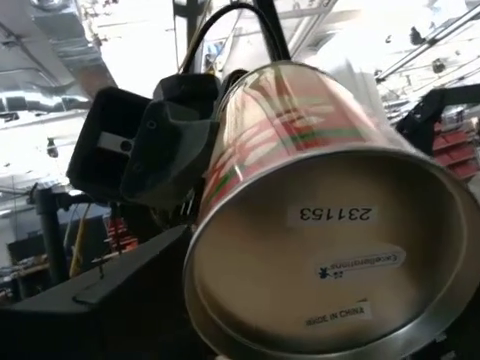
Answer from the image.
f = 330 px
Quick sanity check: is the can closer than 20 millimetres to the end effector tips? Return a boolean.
False
